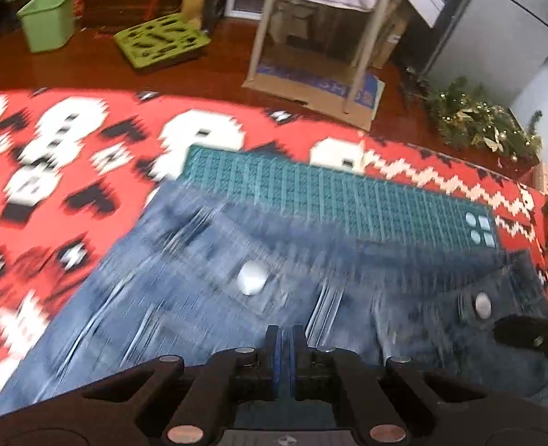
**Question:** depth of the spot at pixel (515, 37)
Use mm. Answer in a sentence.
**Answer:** In this image, the depth of the spot at pixel (515, 37) is roughly 1048 millimetres.

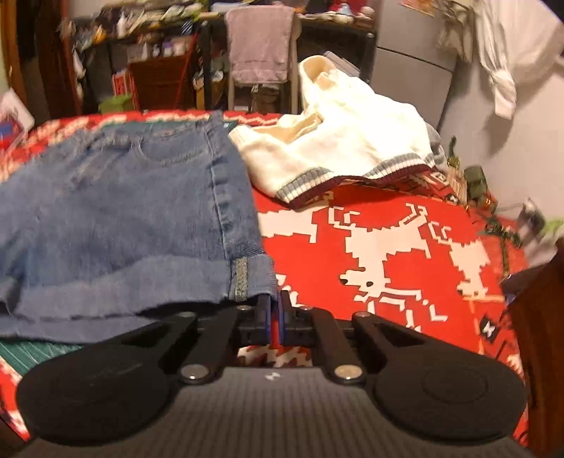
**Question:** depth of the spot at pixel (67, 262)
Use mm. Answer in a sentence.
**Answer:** In this image, the depth of the spot at pixel (67, 262) is roughly 187 millimetres.

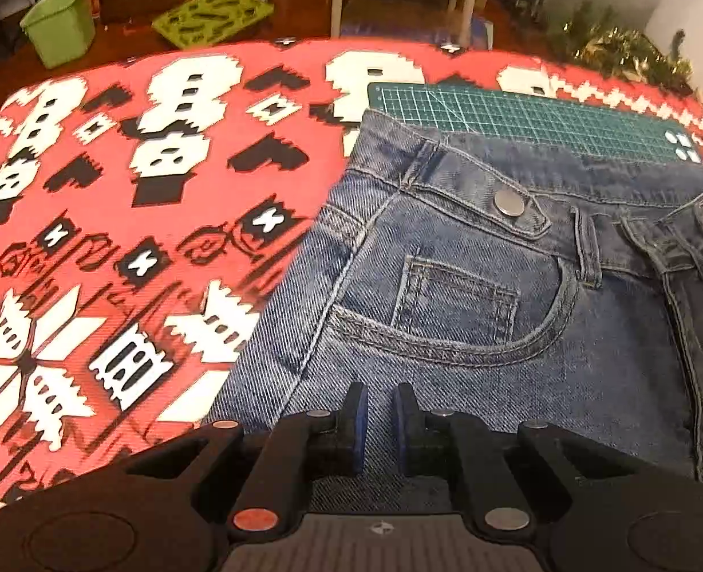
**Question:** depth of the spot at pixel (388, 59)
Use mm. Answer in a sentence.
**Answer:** In this image, the depth of the spot at pixel (388, 59) is roughly 292 millimetres.

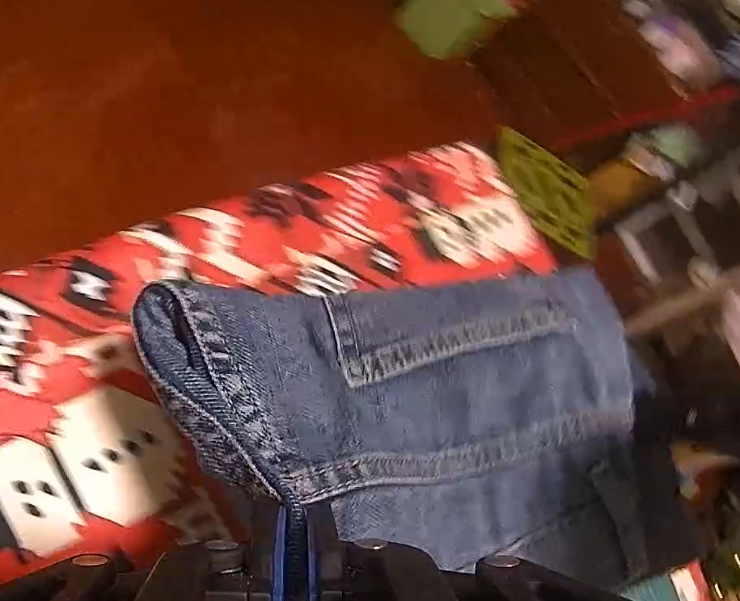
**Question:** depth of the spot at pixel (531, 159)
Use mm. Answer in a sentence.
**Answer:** In this image, the depth of the spot at pixel (531, 159) is roughly 1528 millimetres.

